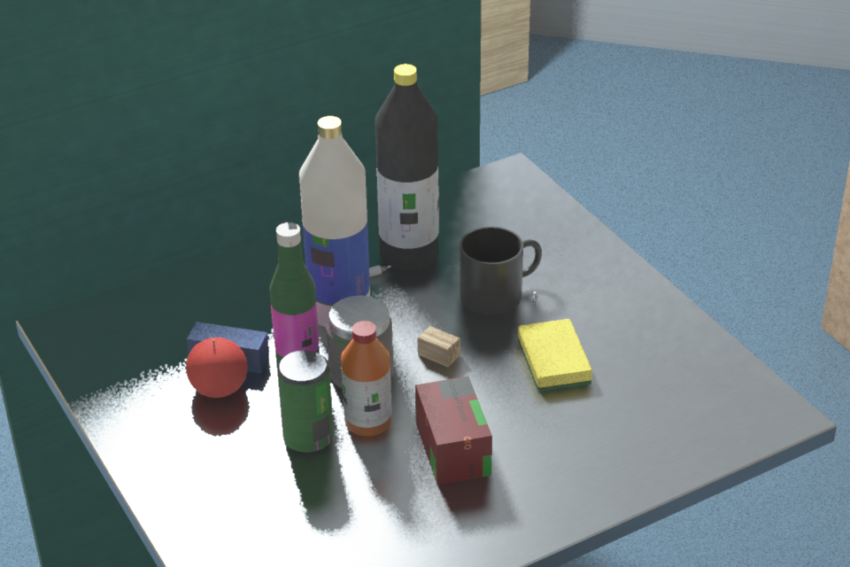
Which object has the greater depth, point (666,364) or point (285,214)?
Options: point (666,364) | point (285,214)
point (285,214)
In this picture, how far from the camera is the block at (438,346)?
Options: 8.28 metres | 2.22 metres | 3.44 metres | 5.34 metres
2.22 metres
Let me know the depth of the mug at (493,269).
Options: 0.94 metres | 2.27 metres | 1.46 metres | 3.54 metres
2.27 metres
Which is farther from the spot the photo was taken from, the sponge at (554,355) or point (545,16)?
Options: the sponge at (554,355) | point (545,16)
point (545,16)
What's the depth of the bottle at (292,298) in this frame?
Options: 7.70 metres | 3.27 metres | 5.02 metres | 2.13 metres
2.13 metres
